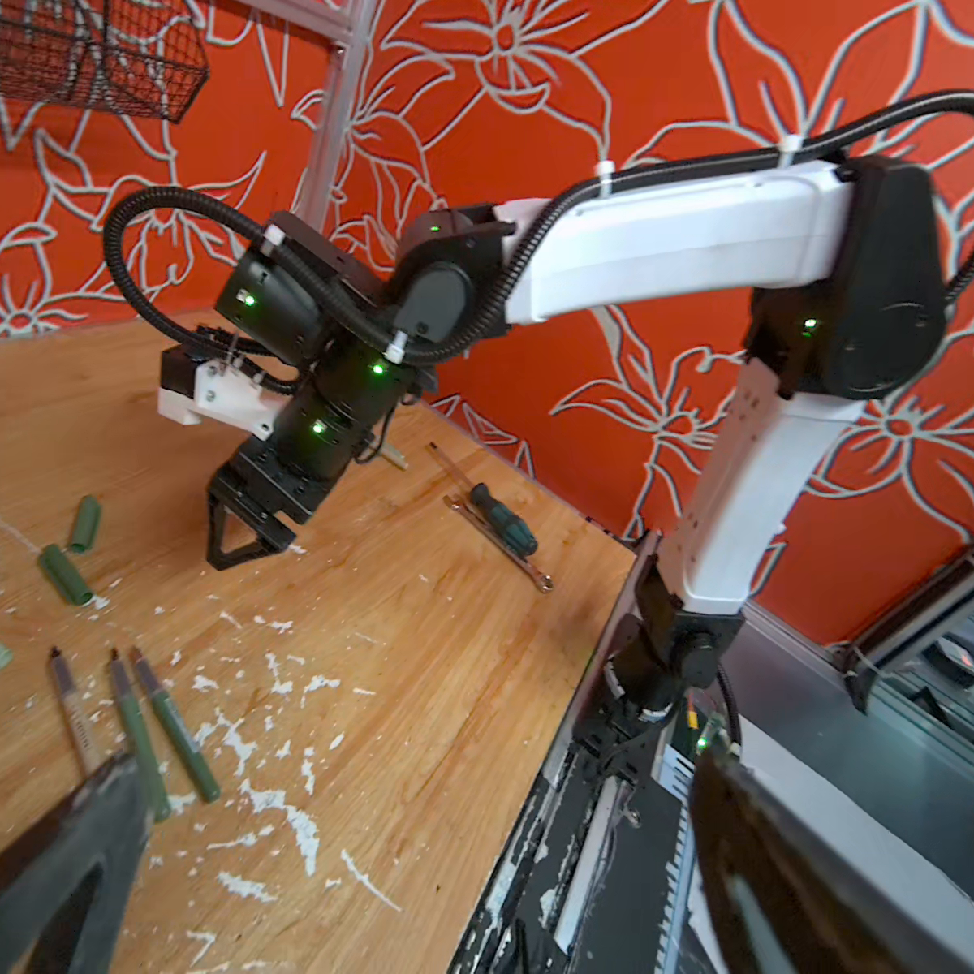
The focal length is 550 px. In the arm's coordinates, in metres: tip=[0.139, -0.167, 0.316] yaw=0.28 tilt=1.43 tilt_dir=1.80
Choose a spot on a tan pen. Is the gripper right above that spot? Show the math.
Tan pen: pixel (79, 728)
Going straight down, the gripper lands: below the picture
Offset right in the picture ≈ -0.125 m
Offset up in the picture ≈ 0.155 m
Picture right, in the arm's axes = (cos(yaw), sin(yaw)) = (cos(0.28), sin(0.28)) = (0.961, 0.276)
Picture up, in the arm's axes = (-sin(yaw), cos(yaw)) = (-0.276, 0.961)
Move = offset right × picture right + offset up × picture up = -0.125 × (0.961, 0.276) + 0.155 × (-0.276, 0.961) = (-0.163, 0.114) m
Target = tip + move = (0.139, -0.167) + (-0.163, 0.114) = (-0.024, -0.053) m
Length of the move = √((-0.163)² + 0.114²) = 0.199 m
Lined up (within 0.02 m)? 0.199 ≥ 0.02, so no
